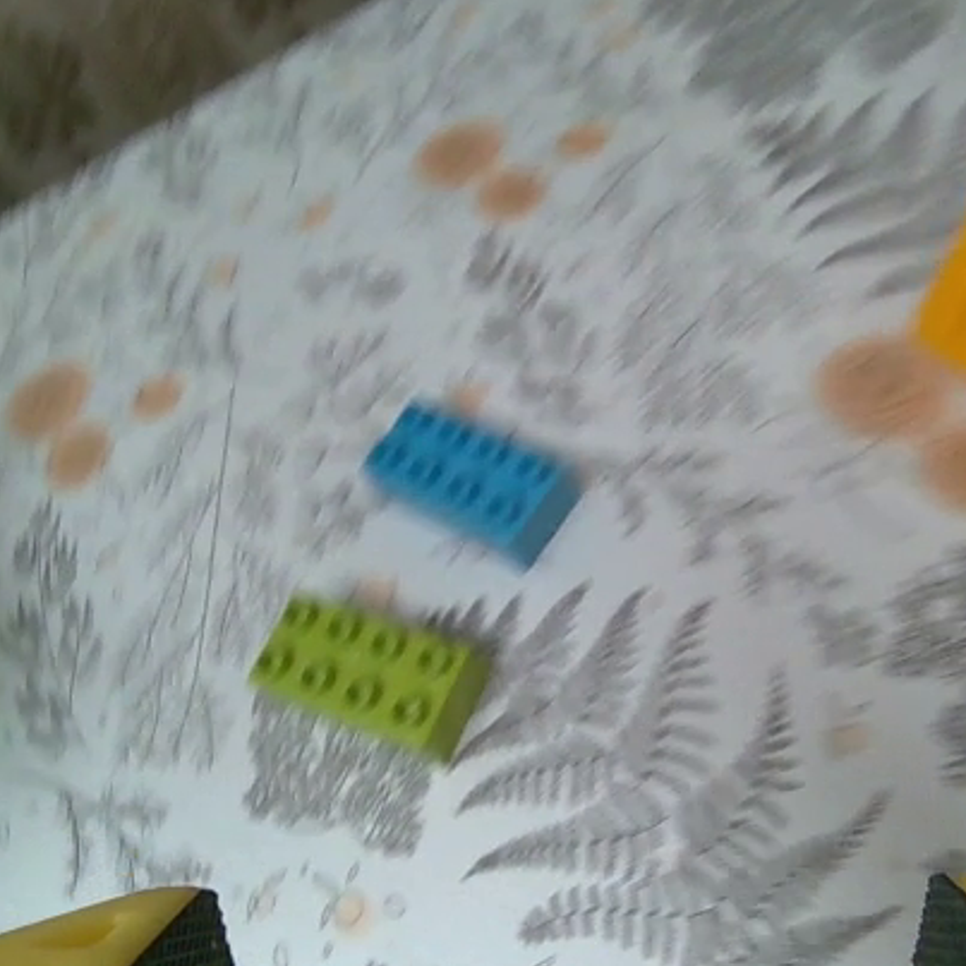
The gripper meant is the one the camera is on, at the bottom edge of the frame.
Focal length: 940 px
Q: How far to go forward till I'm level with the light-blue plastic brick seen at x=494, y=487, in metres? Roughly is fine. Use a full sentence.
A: The forward distance from the fingertips along the gripper's pointing direction to the light-blue plastic brick seen at x=494, y=487 is 0.20 m.
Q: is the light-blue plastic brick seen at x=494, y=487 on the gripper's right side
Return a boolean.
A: False
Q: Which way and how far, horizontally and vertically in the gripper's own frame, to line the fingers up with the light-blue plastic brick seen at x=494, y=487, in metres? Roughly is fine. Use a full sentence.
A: In the end effector's frame, pointing the fingers straight at the light-blue plastic brick seen at x=494, y=487 calls for a shift of 0.02 m left and 0.03 m down.
